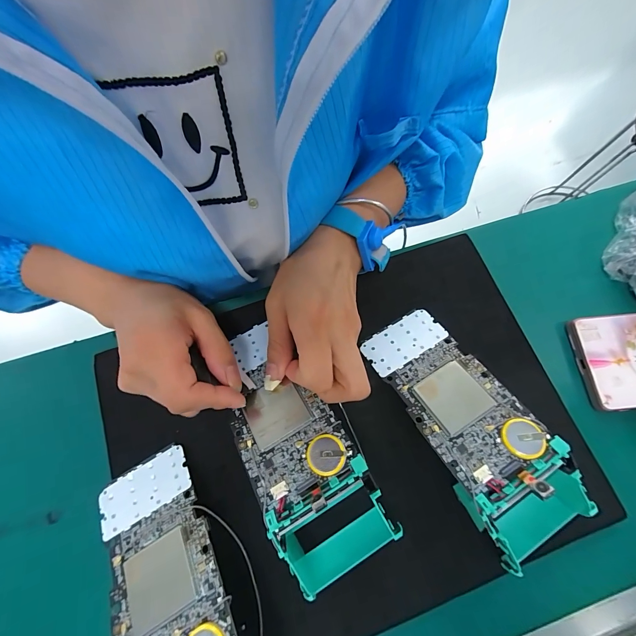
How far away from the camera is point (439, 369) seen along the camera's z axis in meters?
0.233

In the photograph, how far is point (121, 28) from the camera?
0.443ft

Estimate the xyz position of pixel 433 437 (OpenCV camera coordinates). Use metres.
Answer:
(0.078, 0.080, 0.207)

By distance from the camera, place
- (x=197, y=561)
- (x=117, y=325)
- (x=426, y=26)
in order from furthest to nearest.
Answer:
1. (x=117, y=325)
2. (x=197, y=561)
3. (x=426, y=26)

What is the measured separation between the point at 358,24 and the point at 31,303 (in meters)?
0.333

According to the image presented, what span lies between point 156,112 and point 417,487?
29.1 centimetres

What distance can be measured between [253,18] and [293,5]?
1.05 inches

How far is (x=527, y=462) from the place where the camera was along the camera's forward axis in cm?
19.2

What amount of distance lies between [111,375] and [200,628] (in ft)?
0.585

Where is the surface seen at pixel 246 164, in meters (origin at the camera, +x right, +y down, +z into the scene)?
(-0.042, -0.089, 0.179)

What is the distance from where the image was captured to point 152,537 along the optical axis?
19.9 centimetres

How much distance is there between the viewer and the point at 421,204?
289 mm

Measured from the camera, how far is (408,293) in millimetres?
565

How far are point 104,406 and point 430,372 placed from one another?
252 millimetres

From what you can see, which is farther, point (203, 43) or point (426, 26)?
point (426, 26)

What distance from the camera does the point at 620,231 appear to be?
0.975 feet

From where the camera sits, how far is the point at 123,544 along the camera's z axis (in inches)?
7.84

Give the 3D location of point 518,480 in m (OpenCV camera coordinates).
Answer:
(0.122, 0.098, 0.187)

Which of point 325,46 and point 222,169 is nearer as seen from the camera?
point 325,46

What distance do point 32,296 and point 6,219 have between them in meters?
0.105

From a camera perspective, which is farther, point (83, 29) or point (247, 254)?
point (247, 254)

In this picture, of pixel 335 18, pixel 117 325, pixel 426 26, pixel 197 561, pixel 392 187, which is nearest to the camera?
pixel 335 18

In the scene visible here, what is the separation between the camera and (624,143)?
86.1 cm
